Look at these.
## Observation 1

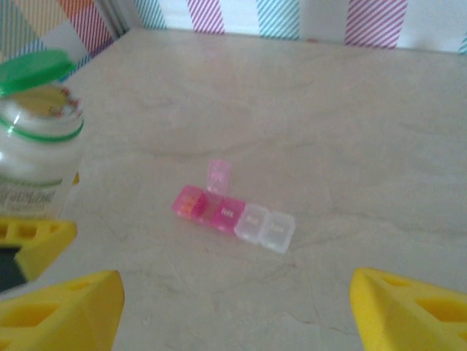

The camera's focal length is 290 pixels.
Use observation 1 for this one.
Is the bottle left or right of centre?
left

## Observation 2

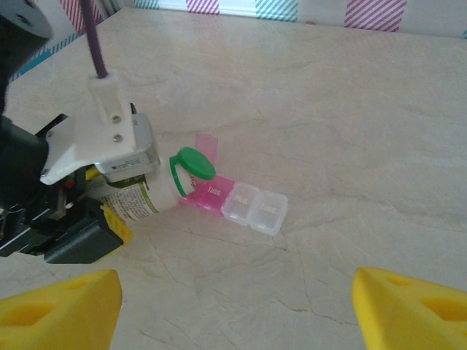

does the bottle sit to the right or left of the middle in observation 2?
left

